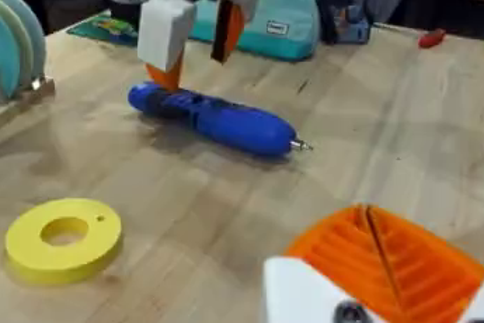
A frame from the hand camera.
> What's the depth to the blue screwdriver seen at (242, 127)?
Approximately 518 mm.
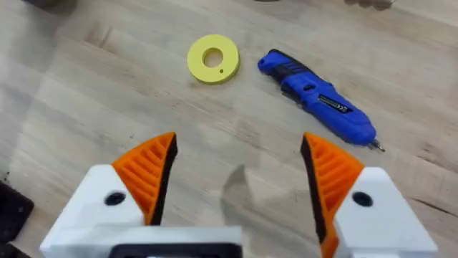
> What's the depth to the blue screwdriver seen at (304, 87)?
Approximately 390 mm.
